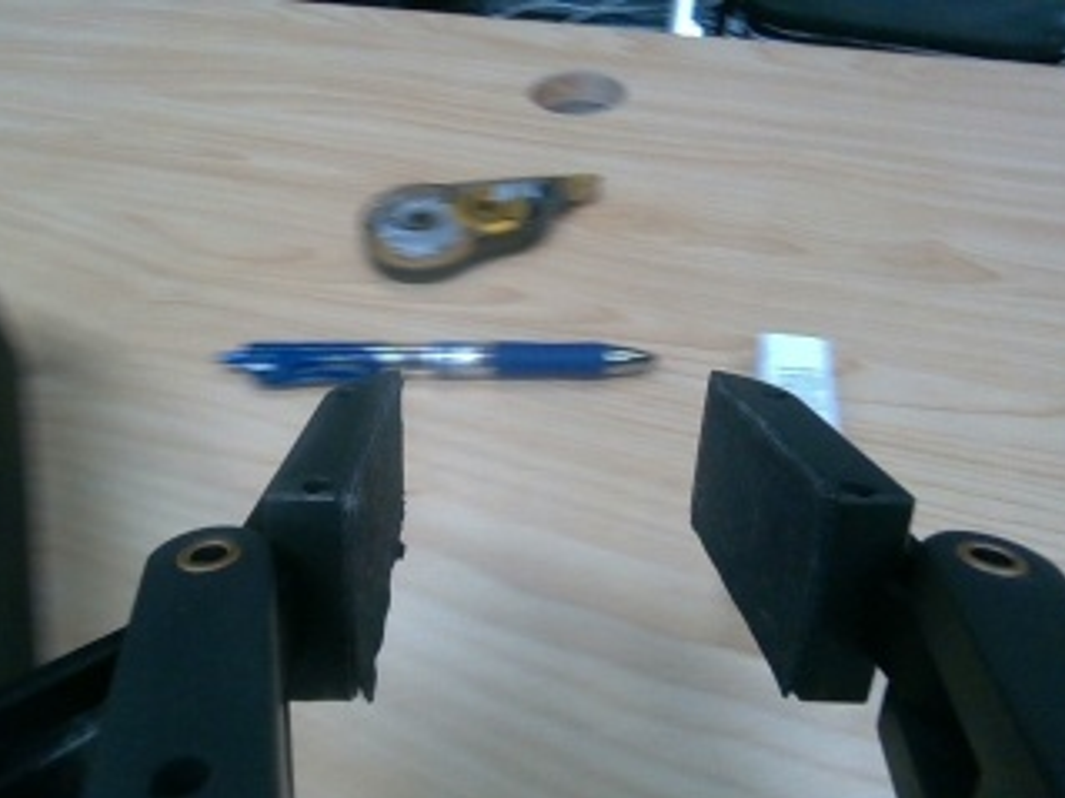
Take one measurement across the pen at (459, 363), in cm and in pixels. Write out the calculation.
Real span ≈ 14.6 cm
Edges: (222, 363), (652, 363)
Apparent span = 652 - 222 = 430 px
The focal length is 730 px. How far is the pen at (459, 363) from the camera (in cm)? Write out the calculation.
Depth = focal length * real span / apparent span = 730 * 14.6 / 430 = 24.8 cm
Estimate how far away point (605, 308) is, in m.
0.27
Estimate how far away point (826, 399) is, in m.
0.21
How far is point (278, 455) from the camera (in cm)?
22.9
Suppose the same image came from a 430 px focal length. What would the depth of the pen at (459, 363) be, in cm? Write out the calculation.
Depth = focal length * real span / apparent span = 430 * 14.6 / 430 = 14.6 cm
